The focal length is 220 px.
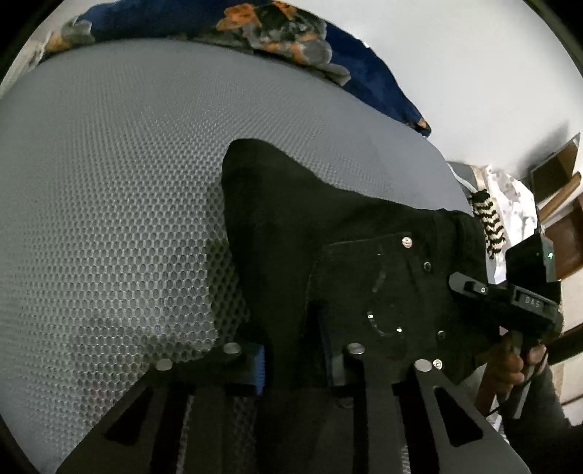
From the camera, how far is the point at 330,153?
0.828 feet

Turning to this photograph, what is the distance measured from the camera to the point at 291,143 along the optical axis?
226 mm

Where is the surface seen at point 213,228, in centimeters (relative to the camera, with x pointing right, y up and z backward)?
(-5.4, 1.3, -14.8)

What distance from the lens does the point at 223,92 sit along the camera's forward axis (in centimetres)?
21.3

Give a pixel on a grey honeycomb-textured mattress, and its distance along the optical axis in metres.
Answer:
(109,189), 0.117 metres

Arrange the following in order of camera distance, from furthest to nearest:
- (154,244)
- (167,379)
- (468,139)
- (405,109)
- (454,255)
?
(468,139)
(405,109)
(454,255)
(154,244)
(167,379)

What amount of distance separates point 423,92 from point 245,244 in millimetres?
719

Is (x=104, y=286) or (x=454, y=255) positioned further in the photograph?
(x=454, y=255)

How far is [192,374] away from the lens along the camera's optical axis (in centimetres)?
7.0

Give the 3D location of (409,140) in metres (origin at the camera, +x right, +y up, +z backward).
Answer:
(0.288, 0.261, -0.453)

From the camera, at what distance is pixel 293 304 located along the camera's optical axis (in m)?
0.128

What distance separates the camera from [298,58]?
31.5 centimetres

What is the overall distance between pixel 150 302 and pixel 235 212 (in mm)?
78

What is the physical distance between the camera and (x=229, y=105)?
0.680ft

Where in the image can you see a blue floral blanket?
[284,33]

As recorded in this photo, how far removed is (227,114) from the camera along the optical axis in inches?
7.88

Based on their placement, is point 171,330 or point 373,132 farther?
point 373,132

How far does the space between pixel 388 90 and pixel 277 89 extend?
12.60 inches

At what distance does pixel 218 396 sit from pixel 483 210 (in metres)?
1.000
